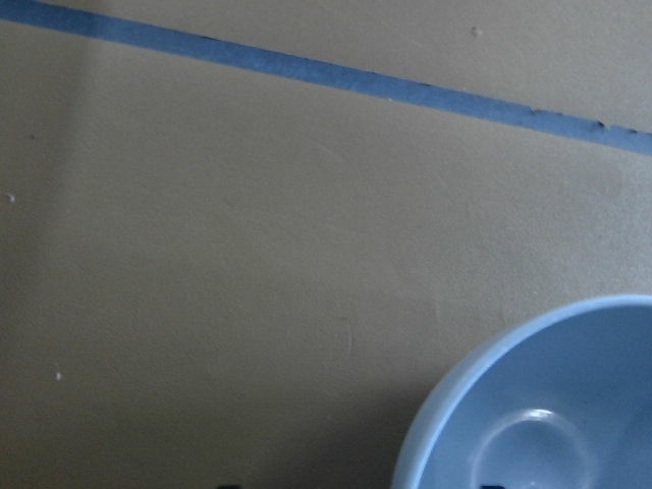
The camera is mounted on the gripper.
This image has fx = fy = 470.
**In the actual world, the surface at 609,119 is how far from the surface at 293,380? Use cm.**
approximately 16.8 centimetres

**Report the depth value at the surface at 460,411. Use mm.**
approximately 163 millimetres

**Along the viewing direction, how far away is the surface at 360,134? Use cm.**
approximately 18.3 centimetres

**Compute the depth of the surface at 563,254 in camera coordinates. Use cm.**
approximately 18.7 centimetres

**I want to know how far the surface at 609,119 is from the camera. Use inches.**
approximately 7.8 inches

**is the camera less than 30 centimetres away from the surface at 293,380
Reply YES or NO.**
YES

